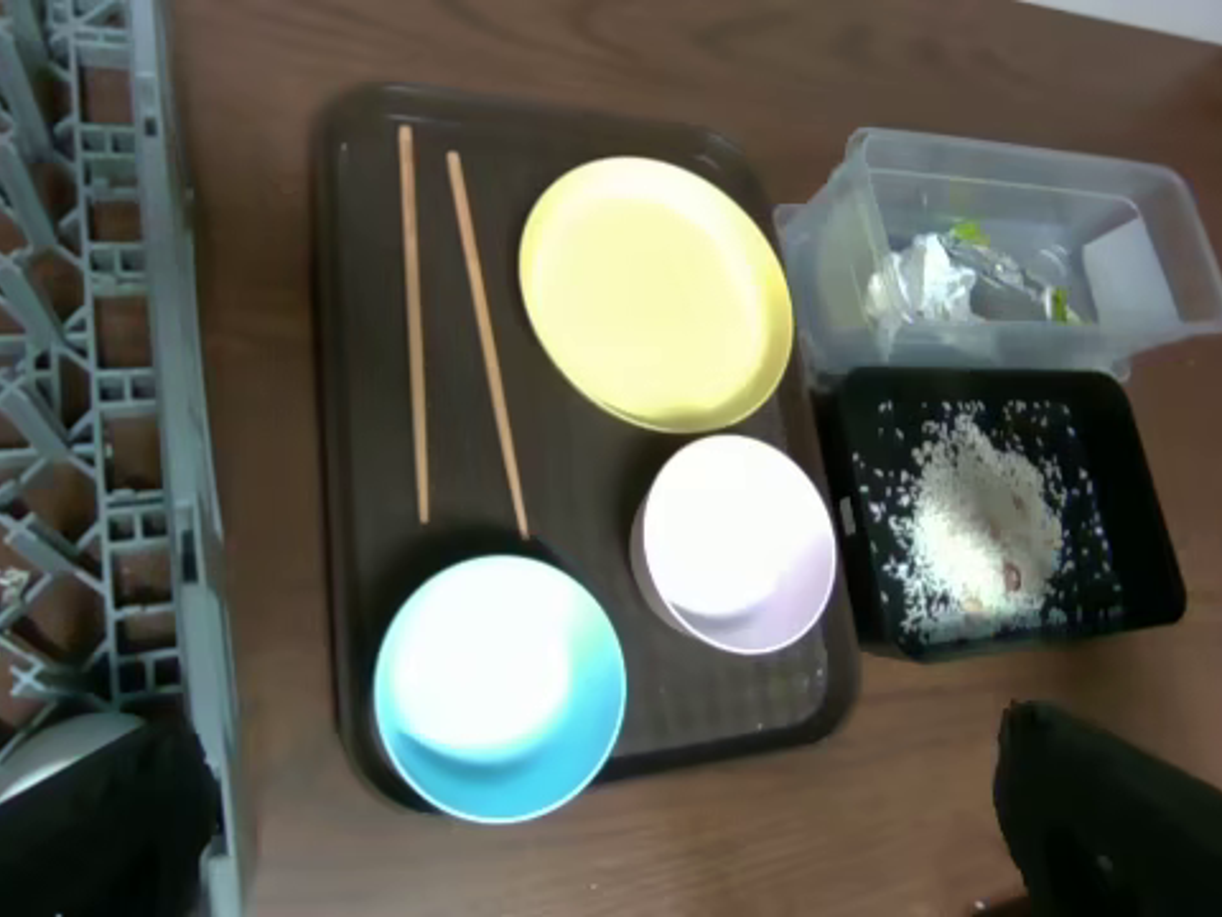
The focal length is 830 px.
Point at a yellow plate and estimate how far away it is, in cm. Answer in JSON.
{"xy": [653, 284], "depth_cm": 52.7}
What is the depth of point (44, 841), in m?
0.075
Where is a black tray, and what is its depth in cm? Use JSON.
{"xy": [721, 704], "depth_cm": 47.1}
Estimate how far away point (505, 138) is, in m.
0.517
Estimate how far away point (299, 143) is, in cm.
47.3
